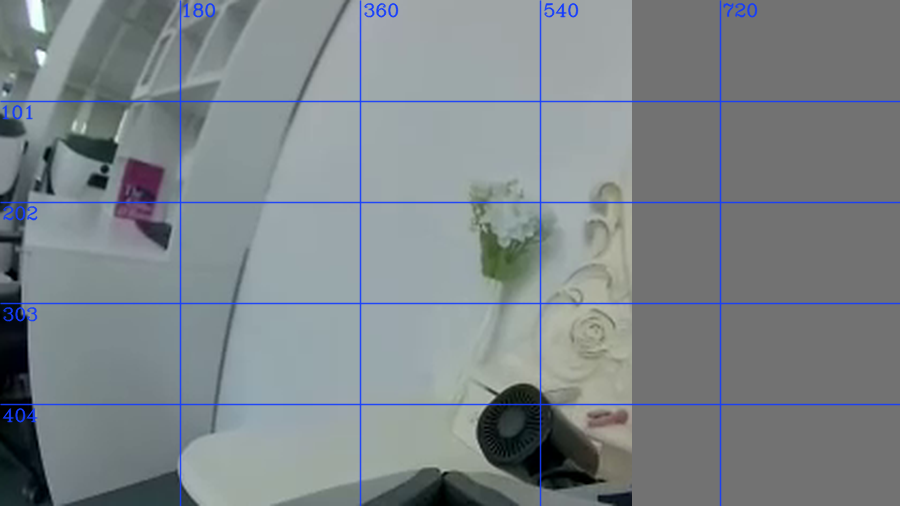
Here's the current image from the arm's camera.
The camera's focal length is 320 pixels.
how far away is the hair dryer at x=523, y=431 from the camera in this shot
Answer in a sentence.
It's roughly 0.179 meters from the lens.
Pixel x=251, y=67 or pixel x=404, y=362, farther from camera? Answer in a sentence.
I think pixel x=251, y=67.
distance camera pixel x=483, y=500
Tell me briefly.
Around 0.064 meters.
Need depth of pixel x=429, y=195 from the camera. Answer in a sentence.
Pixel x=429, y=195 sits about 0.626 meters away.
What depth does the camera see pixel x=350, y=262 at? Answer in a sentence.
I'd estimate 0.758 meters.
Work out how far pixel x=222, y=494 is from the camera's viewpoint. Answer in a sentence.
The depth is 0.212 meters.
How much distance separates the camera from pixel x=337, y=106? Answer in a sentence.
The depth is 0.921 meters.
